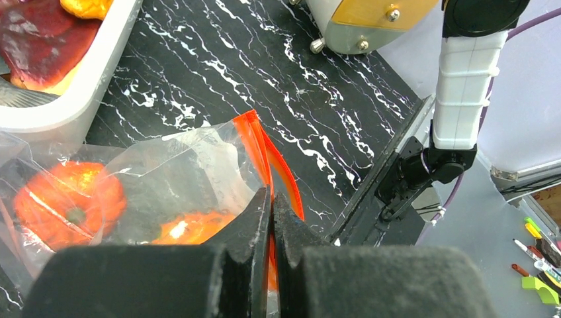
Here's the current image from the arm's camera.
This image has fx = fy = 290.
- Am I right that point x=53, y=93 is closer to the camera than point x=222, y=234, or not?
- Nope
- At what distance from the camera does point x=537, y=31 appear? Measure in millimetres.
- 540 mm
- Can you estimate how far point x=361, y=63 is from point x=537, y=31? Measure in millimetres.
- 324 mm
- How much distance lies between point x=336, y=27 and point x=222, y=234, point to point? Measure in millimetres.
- 511 mm
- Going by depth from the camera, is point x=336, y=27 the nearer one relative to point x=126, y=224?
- Nope
